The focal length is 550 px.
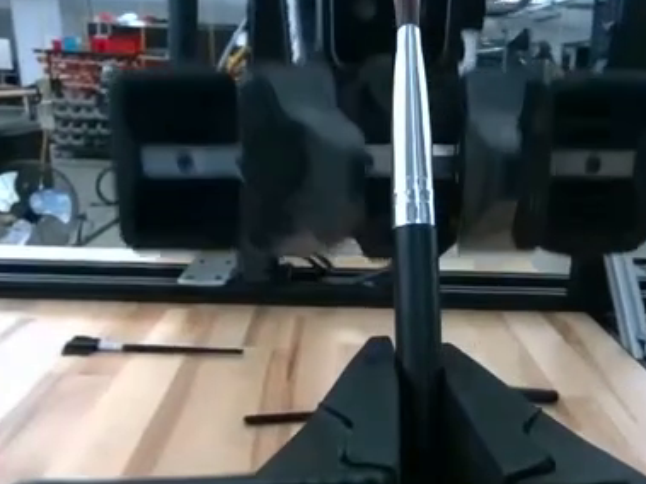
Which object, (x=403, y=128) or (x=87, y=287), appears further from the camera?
(x=87, y=287)

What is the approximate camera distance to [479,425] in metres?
0.069

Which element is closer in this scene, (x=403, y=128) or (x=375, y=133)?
(x=403, y=128)

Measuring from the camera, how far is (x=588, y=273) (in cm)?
57.4

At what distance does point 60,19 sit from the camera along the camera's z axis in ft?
14.002

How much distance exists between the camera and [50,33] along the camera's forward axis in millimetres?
4275

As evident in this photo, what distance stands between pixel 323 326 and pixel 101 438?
0.230 meters

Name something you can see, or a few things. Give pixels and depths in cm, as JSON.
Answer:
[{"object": "slim dark brush", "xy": [411, 213], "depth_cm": 10.0}]

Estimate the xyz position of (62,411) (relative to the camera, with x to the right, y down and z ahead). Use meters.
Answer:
(-0.183, 0.120, 0.398)

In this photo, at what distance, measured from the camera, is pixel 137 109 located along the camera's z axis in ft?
0.603

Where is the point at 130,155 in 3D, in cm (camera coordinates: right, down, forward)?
(-6.2, -2.8, 18.7)

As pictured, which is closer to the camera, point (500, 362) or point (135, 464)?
point (135, 464)

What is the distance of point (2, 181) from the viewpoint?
304.0cm

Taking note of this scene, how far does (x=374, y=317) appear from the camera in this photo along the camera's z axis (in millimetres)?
560

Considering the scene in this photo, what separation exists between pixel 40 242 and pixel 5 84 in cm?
197.3

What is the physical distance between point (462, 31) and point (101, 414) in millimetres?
345

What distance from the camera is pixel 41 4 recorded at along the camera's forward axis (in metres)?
4.220

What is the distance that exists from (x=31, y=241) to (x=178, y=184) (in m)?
3.025
